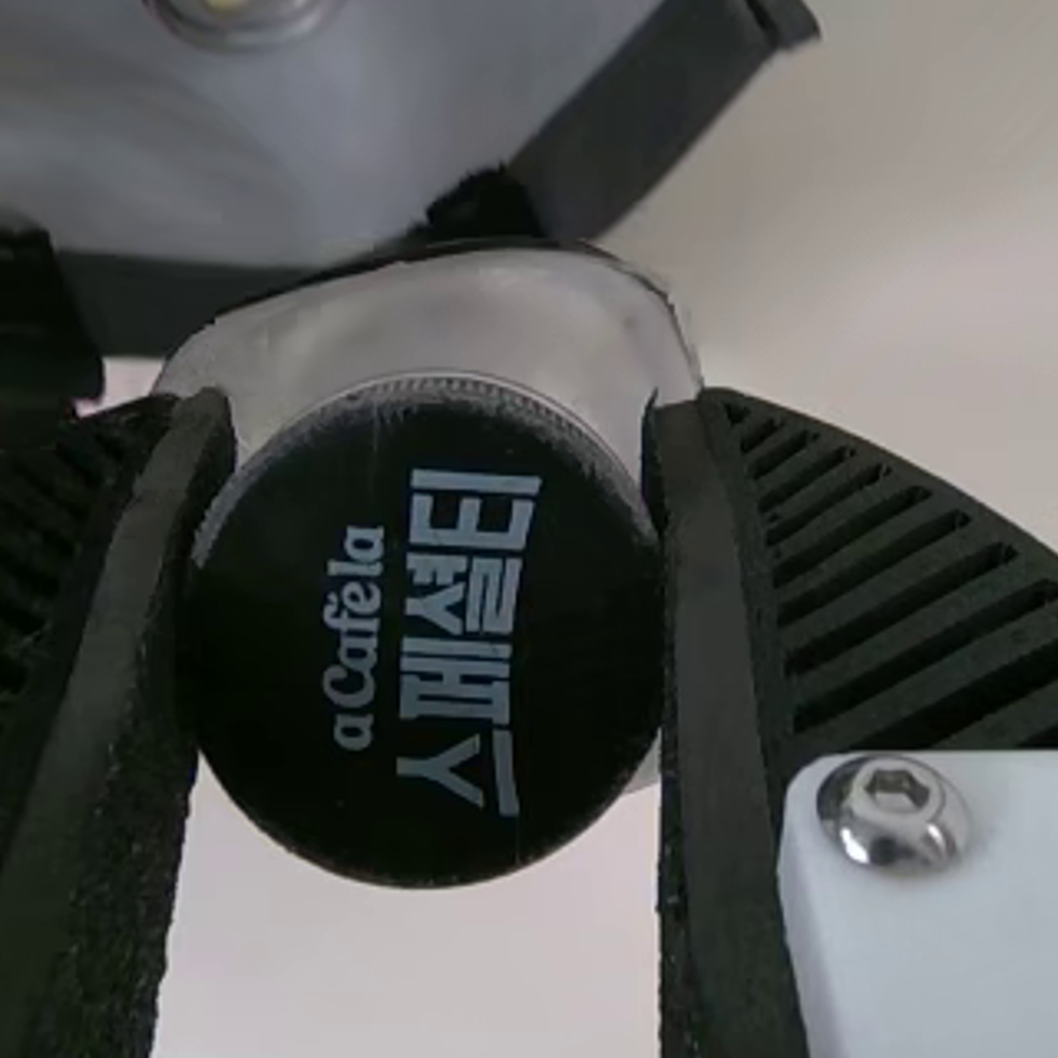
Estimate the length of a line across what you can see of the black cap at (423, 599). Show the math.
Actual size ≈ 4.0 cm
Edges: (423, 381), (423, 884)
Apparent size = 884 - 381 = 503 px
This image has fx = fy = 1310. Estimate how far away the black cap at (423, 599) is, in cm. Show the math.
Depth = focal length × actual size / apparent size = 1310 × 4.0 / 503 = 10.4 cm
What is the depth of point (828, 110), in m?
0.39
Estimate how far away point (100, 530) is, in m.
0.10
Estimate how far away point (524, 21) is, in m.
0.30
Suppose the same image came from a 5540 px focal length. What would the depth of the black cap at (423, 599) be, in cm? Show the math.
Depth = focal length × actual size / apparent size = 5540 × 4.0 / 503 = 44.1 cm
